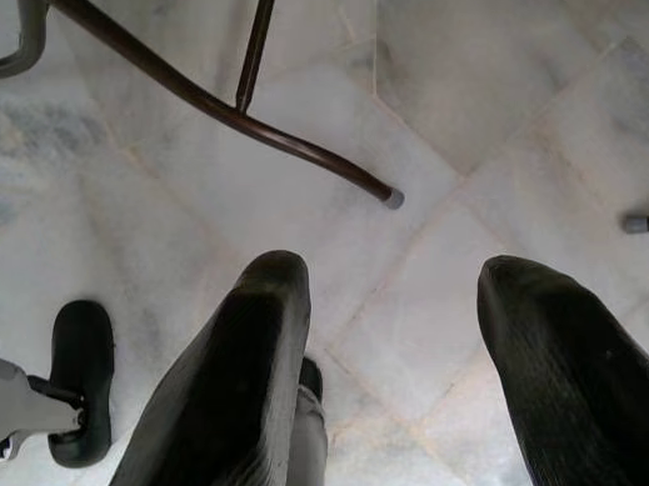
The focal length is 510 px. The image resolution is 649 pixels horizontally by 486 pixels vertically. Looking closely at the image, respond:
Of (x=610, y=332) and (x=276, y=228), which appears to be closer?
(x=610, y=332)

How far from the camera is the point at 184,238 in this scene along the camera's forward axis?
0.678 m

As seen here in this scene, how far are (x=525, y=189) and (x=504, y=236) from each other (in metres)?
0.074

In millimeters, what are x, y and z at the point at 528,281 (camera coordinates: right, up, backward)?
(34, -6, -81)

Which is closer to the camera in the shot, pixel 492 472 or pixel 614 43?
pixel 492 472

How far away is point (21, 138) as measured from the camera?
707 millimetres

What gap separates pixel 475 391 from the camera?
25.24 inches

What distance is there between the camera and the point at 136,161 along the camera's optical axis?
696 millimetres

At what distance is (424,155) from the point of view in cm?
69.0

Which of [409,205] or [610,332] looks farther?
[409,205]

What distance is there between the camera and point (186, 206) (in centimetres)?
68.5

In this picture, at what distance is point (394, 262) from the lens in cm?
66.8

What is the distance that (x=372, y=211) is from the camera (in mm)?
679

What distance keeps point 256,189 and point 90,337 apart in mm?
277

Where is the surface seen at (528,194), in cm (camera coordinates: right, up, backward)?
(28.0, 6.7, -68.0)

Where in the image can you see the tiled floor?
(472, 64)

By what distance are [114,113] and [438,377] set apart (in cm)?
56.5

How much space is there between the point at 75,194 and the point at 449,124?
1.701ft
